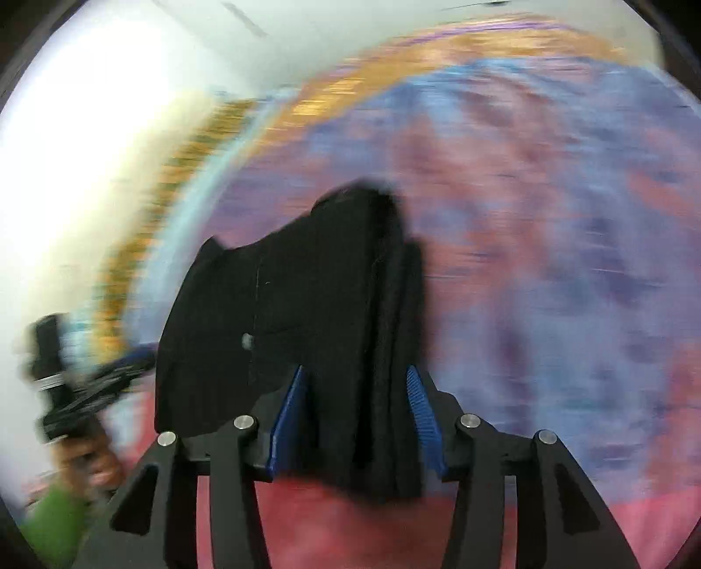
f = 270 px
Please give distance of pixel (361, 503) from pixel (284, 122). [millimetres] The estimated distance from pixel (284, 122) to pixel (361, 503) is 862 millimetres.
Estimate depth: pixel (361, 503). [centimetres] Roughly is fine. Pixel (361, 503) sits 15 centimetres from the camera.
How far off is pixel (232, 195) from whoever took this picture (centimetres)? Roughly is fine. From the lens, pixel (232, 195) is about 55 centimetres away.
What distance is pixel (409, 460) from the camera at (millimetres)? The distance between the lens and pixel (409, 460) is 122 millimetres.
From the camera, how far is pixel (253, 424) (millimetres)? In camera coordinates, pixel (253, 424) has a depth of 70 millimetres.
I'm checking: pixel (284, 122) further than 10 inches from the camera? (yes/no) yes
